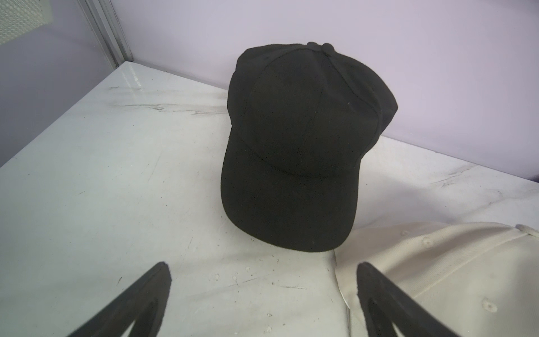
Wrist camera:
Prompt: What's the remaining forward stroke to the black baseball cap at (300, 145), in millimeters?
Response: About 129 millimeters

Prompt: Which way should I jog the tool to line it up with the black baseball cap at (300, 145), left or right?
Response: Right

